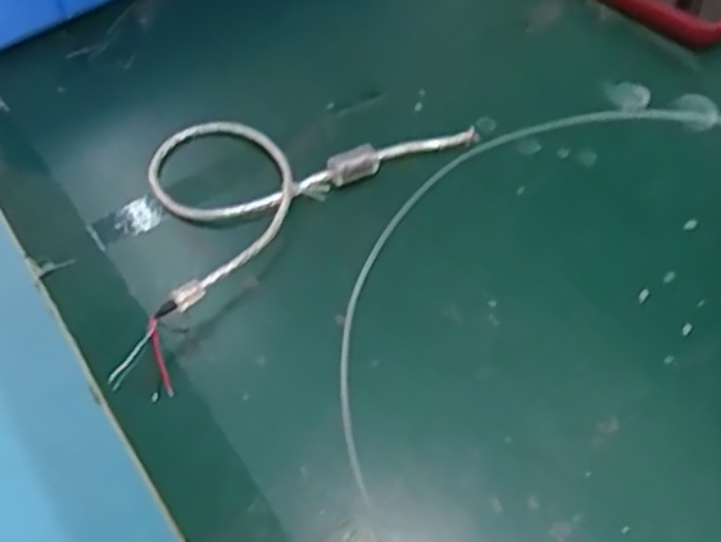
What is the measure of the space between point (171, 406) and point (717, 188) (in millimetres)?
307

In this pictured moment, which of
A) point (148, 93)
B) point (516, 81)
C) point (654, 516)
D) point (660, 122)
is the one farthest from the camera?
point (516, 81)

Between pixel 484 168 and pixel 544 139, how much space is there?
0.150 feet

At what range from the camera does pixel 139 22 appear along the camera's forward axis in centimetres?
50.2

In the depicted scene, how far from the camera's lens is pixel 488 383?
14.07 inches

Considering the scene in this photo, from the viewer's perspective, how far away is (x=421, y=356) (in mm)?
365

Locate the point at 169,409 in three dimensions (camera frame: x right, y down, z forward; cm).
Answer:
(-8.8, 6.4, 35.2)

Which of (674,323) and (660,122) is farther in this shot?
(660,122)

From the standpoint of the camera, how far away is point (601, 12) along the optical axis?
0.518m

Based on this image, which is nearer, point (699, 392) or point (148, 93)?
point (699, 392)

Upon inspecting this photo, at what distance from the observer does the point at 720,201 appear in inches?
16.28

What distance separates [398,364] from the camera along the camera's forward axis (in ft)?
1.191

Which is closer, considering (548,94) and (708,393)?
(708,393)

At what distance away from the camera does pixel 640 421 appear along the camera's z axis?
0.346 meters

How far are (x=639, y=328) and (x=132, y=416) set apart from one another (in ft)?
0.801

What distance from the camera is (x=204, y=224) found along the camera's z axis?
40.9 cm

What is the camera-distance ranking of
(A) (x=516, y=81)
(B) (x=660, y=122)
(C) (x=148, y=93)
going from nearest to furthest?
1. (B) (x=660, y=122)
2. (C) (x=148, y=93)
3. (A) (x=516, y=81)

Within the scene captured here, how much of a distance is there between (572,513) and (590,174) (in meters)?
0.195

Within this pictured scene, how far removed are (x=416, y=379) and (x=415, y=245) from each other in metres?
0.078

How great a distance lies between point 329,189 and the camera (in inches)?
16.73

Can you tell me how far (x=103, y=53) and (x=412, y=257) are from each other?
248 millimetres

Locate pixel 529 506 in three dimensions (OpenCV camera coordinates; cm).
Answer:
(7.2, 10.0, 32.5)

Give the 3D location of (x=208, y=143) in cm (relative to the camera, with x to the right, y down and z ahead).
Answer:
(-8.8, -7.3, 44.5)
